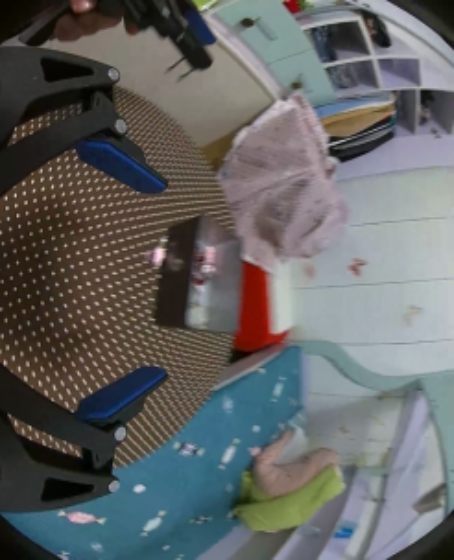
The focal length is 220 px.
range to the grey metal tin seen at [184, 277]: 10 inches
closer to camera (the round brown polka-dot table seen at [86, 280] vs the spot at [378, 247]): the round brown polka-dot table seen at [86, 280]
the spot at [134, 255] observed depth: 10 inches
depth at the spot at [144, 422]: 9 inches
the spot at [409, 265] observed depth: 39 inches
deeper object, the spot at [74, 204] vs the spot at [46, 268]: the spot at [74, 204]
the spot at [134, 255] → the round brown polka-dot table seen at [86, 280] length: 3 inches
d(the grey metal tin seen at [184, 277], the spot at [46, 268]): 6 inches
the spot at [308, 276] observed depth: 57 inches
